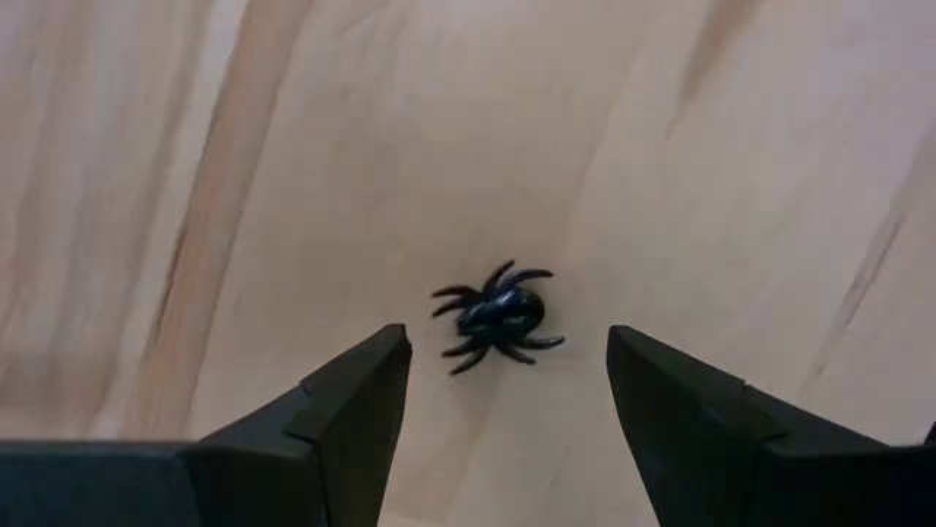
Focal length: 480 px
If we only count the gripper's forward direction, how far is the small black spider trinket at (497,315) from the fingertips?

Something like 16 mm.

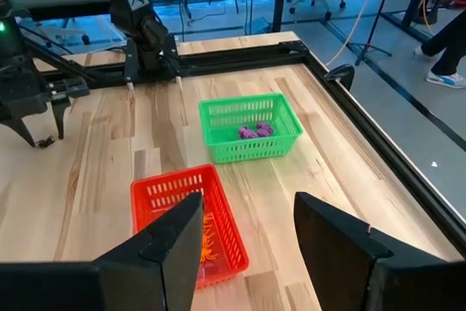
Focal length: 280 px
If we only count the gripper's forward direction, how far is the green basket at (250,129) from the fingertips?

Something like 405 mm.

